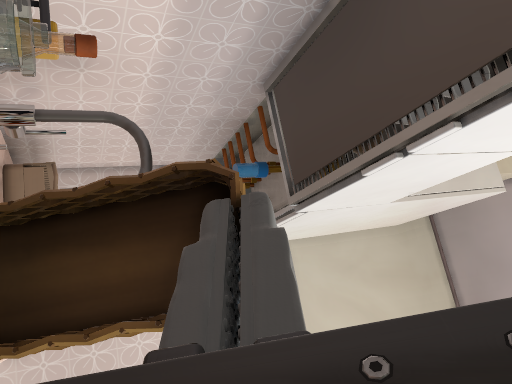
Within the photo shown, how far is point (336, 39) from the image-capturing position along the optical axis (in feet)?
2.706

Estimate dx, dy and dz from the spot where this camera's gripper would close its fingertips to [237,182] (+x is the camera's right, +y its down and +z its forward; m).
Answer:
(-0.001, -0.014, -0.003)

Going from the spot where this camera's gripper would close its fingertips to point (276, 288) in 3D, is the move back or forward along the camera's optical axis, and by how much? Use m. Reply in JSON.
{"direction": "back", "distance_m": 0.058}

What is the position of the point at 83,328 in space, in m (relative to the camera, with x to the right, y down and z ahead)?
(-0.073, 0.058, 0.166)

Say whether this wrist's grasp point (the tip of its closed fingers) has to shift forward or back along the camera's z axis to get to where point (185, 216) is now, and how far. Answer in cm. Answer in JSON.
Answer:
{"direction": "forward", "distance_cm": 2.0}

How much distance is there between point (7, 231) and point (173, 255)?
0.080 meters

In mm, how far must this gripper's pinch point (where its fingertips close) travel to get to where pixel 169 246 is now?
39

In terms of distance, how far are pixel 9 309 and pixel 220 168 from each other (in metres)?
0.114

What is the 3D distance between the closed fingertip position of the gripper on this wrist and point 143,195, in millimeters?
51

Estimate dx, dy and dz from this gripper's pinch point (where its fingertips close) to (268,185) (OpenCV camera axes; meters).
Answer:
(0.053, -0.034, 1.310)

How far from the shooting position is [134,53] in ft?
2.928

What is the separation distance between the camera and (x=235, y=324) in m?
0.102

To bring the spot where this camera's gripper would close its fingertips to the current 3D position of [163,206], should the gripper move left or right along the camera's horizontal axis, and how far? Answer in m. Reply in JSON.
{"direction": "left", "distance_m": 0.035}

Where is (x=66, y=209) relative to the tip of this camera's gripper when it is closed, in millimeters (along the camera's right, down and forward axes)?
(-77, -2, 17)

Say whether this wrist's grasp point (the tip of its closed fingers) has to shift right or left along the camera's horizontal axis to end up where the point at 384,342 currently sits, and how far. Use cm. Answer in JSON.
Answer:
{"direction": "right", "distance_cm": 2.5}

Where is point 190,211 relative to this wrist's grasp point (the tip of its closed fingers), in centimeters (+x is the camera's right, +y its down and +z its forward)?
(-2.3, -0.1, 2.0)

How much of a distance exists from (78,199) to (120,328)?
0.057 meters

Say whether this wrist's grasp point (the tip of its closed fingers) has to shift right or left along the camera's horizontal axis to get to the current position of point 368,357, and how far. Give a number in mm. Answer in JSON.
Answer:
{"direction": "right", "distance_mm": 22}

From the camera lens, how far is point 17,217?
6.71 inches

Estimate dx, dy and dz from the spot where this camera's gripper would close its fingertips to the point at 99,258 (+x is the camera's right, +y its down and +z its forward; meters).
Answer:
(-0.063, 0.019, 0.020)
